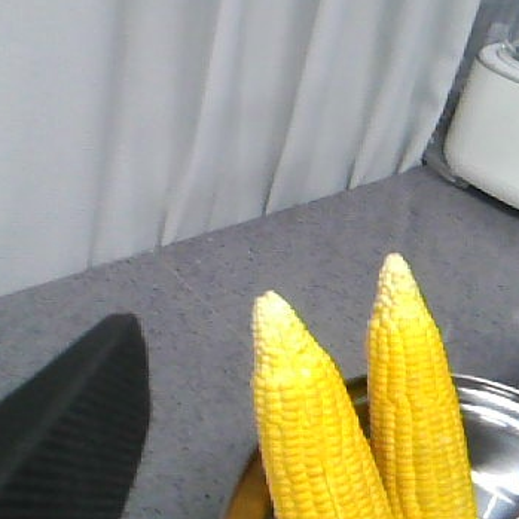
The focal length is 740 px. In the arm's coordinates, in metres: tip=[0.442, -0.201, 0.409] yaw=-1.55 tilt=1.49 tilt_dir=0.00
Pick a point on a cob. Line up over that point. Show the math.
Cob: pixel (418, 440)
Going straight down, the gripper lands: below the image
Error right in the image ≈ 0.079 m
Error up in the image ≈ 0.164 m
Image right, in the arm's axes = (cos(yaw), sin(yaw)) = (cos(-1.55), sin(-1.55)) = (0.021, -1.000)
Image up, in the arm's axes = (-sin(yaw), cos(yaw)) = (1.000, 0.021)
Move = error right × image right + error up × image up = 0.079 × (0.021, -1.000) + 0.164 × (1.000, 0.021) = (0.166, -0.076) m
Target = tip + move = (0.442, -0.201) + (0.166, -0.076) = (0.608, -0.277) m
Length of the move = √(0.166² + (-0.076)²) = 0.183 m
Lined up already (within 0.02 m)? 0.183 ≥ 0.02, so no
